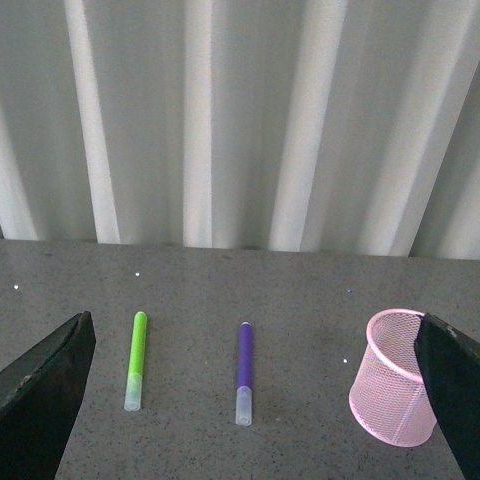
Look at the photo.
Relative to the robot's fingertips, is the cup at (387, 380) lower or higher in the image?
lower

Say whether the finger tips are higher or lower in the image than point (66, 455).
higher

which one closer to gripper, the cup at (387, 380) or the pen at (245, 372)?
the cup

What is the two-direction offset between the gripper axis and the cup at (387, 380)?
14.1 cm to the right, then 20.4 cm down

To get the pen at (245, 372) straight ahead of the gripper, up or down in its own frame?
down

